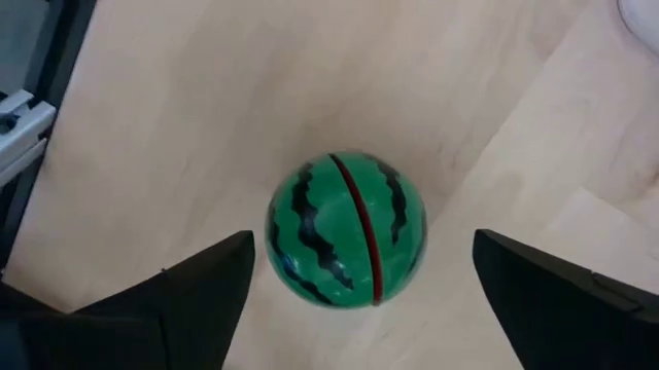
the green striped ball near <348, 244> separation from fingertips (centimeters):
1
